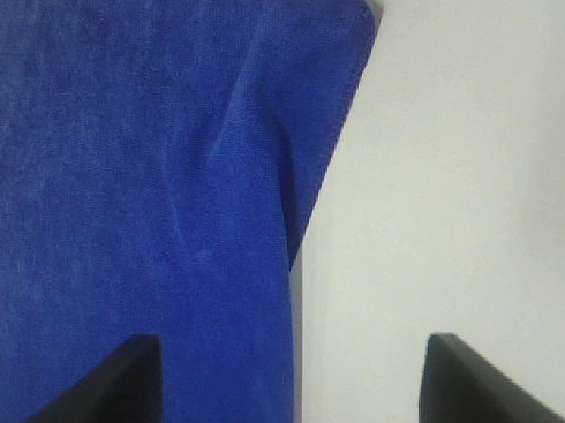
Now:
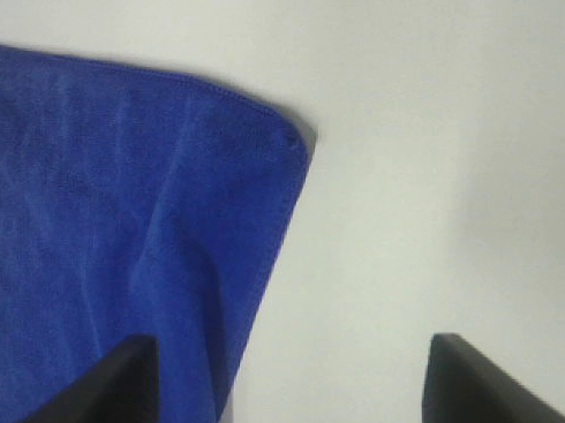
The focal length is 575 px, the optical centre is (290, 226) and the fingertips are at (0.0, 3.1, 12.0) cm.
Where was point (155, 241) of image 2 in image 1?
[237, 111]
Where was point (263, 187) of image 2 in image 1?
[334, 58]
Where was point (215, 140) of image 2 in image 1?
[292, 18]
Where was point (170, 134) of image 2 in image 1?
[248, 22]
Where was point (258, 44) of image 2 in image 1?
out of view
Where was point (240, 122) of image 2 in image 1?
[314, 4]
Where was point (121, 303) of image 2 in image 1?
[200, 179]
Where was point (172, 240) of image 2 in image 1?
[254, 109]
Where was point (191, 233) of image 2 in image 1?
[268, 105]
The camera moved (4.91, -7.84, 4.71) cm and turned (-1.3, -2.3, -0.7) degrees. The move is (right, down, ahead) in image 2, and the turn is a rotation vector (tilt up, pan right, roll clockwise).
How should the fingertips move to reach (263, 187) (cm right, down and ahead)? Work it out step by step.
In image 1: (334, 58)
Lens distortion: small
Corrected for the turn = (334, 58) rotated by (1.3, 2.3, 0.7) degrees = (360, 44)
Shift in y = 44 - 187 = -143 px
Pixels from centre = 44 - 226 = -182 px
Depth = (focal length * move down - pixels from centre * move ahead) / shift = (575 * (-7.84) - (-182) * 4.71) / (-143) = (-4508 - (-857.22)) / (-143) = -3650.78 / (-143) = 25.5 cm
Right of the camera = (x - centre x) * depth / focal length = (263 - 290) * 25.5 / 575 = -1.2 cm
Down from the camera = (y - centre y) * depth / focal length = (187 - 226) * 25.5 / 575 = -1.7 cm
From the fingertips = (right, down, depth) - fingertips = (-1.2, -1.7, 25.5) - (0.0, 3.1, 12.0) = (-1.2, -4.8, 13.5) cm
Between the fingers? no
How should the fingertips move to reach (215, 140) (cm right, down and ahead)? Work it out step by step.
In image 1: (292, 18)
Lens distortion: small
Corrected for the turn = (292, 18) rotated by (1.3, 2.3, 0.7) degrees = (318, 3)
Shift in y = 3 - 140 = -137 px
Pixels from centre = 3 - 226 = -223 px
Depth = (focal length * move down - pixels from centre * move ahead) / shift = (575 * (-7.84) - (-223) * 4.71) / (-137) = (-4508 - (-1050.33)) / (-137) = -3457.67 / (-137) = 25.2 cm
Right of the camera = (x - centre x) * depth / focal length = (215 - 290) * 25.2 / 575 = -3.3 cm
Down from the camera = (y - centre y) * depth / focal length = (140 - 226) * 25.2 / 575 = -3.8 cm
From the fingertips = (right, down, depth) - fingertips = (-3.3, -3.8, 25.2) - (0.0, 3.1, 12.0) = (-3.3, -6.9, 13.2) cm
Between the fingers? no
